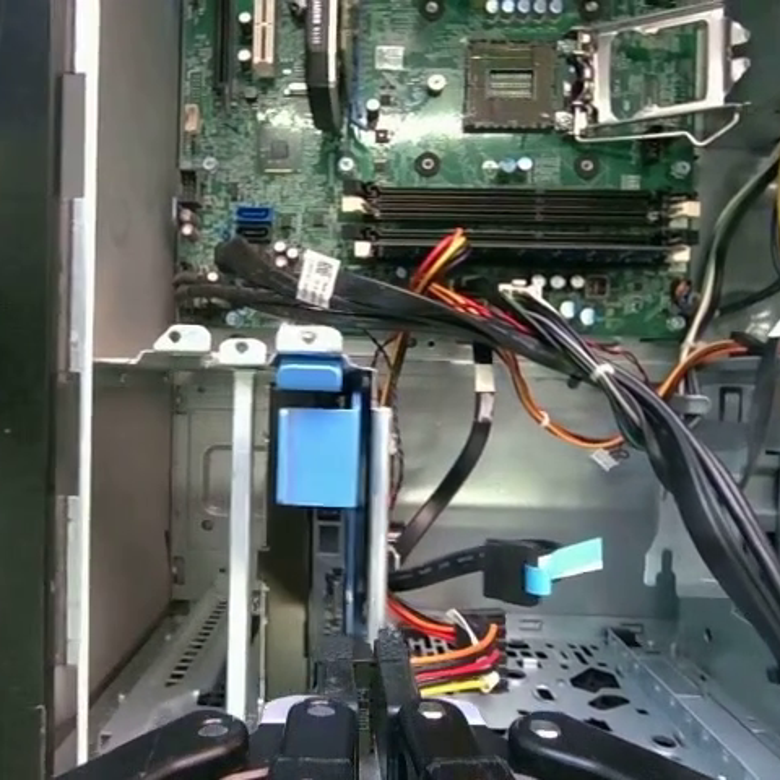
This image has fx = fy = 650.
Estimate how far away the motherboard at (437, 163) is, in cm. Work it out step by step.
Physical size ≈ 24.3 cm
Edges: (180, 157), (693, 170)
Size in pixels = √((693 - 180)² + (170 - 157)²) = 513 px
Depth = focal length · physical size / size in pixels = 650 · 24.3 / 513 = 30.8 cm
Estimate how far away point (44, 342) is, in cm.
15.8
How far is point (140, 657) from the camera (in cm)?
25.7
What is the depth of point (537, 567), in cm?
14.8
